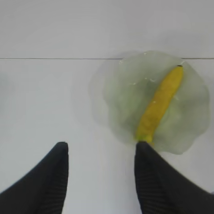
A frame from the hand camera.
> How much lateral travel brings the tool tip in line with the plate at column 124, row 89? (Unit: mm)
54 to the right
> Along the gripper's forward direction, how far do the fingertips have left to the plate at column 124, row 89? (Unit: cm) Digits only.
36.1
